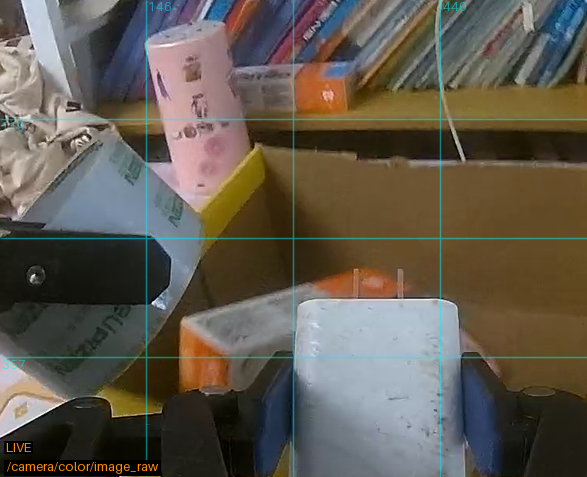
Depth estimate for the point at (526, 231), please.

35.6 cm.

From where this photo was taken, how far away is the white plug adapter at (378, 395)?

12.6 cm.

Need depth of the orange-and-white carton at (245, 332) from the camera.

28.3 cm.

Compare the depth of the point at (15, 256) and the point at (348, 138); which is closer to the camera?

The point at (15, 256).

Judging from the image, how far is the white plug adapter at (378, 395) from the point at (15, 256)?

8.6 cm.

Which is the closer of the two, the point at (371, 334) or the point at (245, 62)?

The point at (371, 334).

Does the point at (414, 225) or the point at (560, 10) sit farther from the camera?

The point at (560, 10).

